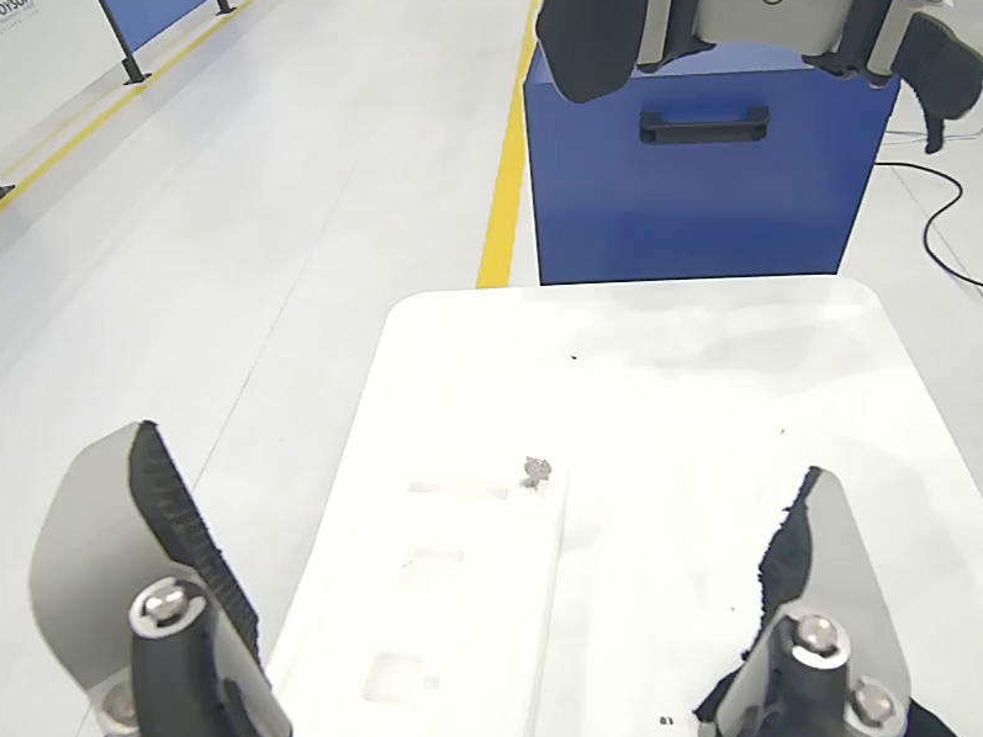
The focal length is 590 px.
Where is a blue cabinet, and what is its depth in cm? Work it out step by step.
Position in the image: (697, 165)
Opposite edges: (530, 167), (875, 158)
Size in pixels = sqrt((875 - 530)^2 + (167 - 158)^2) = 345 px
True size ≈ 40.3 cm
Distance = focal length * true size / size in pixels = 590 * 40.3 / 345 = 68.9 cm
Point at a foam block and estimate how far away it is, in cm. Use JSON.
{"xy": [438, 635], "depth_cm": 45.4}
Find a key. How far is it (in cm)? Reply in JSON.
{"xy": [538, 465], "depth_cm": 54.8}
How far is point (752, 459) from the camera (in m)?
0.560
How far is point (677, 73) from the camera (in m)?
0.638
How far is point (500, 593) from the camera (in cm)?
47.0
